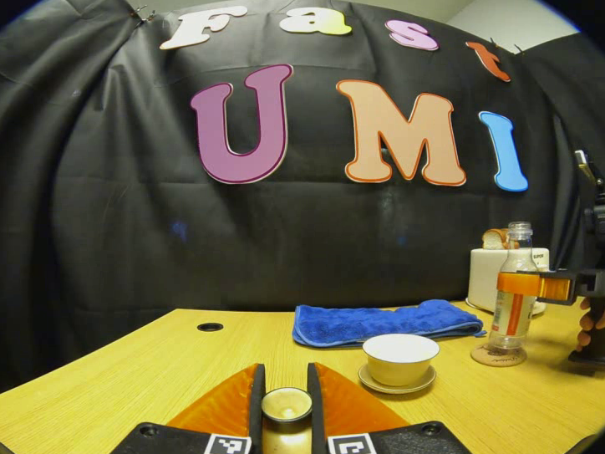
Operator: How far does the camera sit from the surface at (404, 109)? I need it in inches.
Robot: 23.0 in.
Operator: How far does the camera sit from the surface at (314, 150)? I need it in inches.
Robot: 23.2 in.
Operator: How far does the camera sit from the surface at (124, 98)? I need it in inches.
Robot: 21.6 in.
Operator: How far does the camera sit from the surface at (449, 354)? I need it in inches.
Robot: 12.1 in.
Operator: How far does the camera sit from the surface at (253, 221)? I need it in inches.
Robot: 23.9 in.
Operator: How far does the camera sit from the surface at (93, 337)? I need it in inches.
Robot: 18.1 in.
